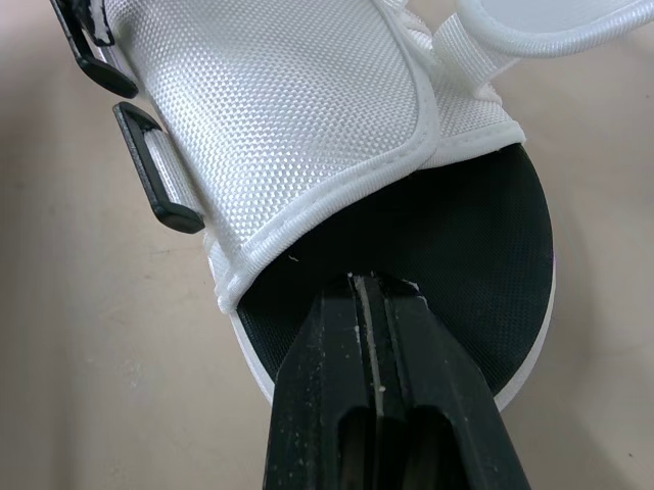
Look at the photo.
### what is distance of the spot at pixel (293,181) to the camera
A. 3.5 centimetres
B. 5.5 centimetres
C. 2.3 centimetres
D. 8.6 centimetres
D. 8.6 centimetres

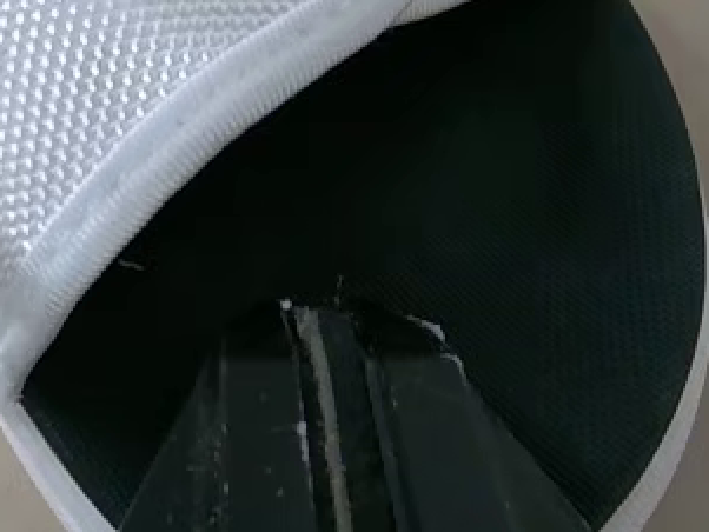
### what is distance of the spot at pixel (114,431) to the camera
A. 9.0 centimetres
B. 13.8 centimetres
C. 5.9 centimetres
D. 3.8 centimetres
A. 9.0 centimetres

